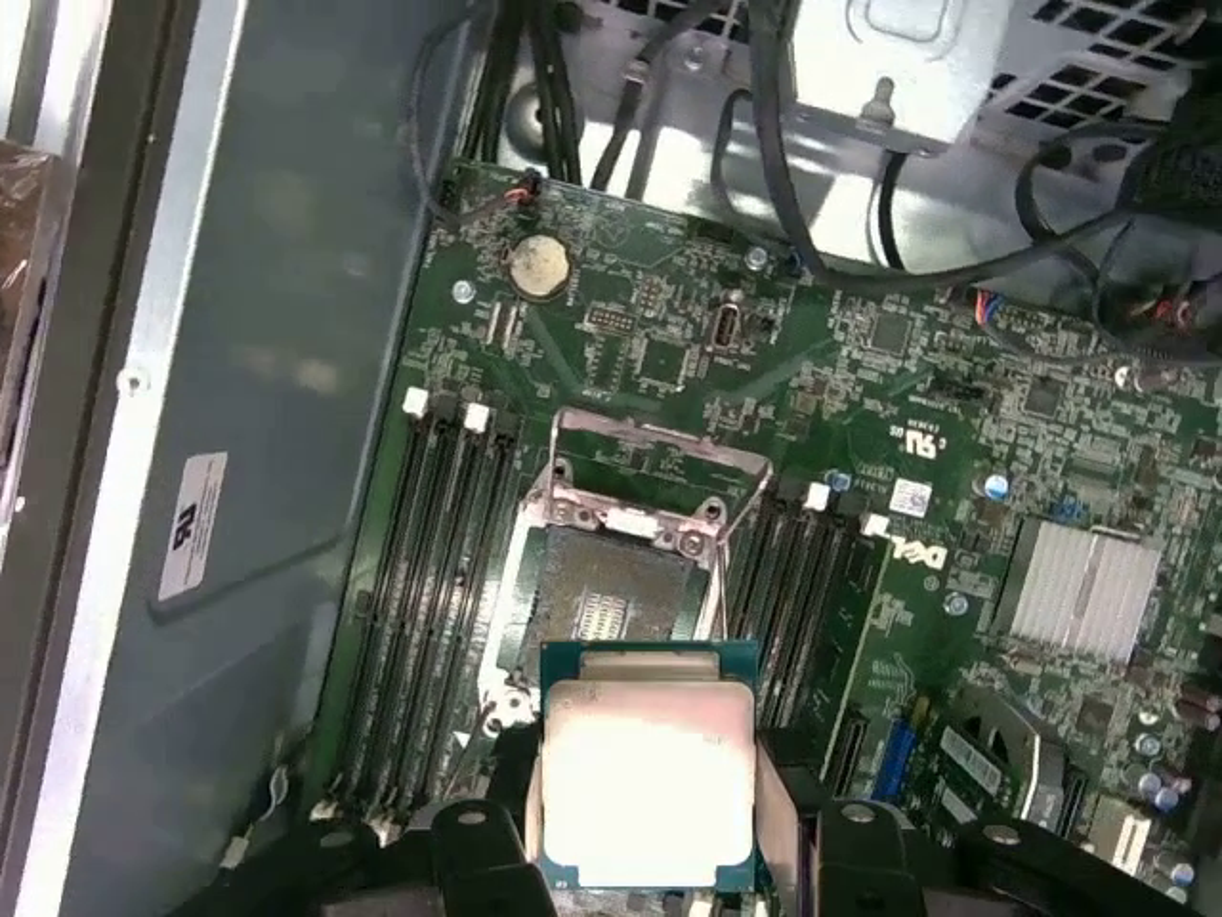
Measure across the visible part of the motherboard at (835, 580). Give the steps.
Real size ~ 30.6 cm
Endpoints: (372, 479), (1200, 661)
Size in the image = sqrt((1200 - 372)**2 + (661 - 479)**2) = 848 px
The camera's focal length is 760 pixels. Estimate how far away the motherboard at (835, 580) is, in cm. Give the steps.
Distance = focal length * real size / size in the image = 760 * 30.6 / 848 = 27.4 cm
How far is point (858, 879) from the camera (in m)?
0.09
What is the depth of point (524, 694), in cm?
26.8
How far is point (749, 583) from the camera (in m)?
0.27
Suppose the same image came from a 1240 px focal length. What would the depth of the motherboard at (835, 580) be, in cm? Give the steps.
Distance = focal length * real size / size in the image = 1240 * 30.6 / 848 = 44.7 cm
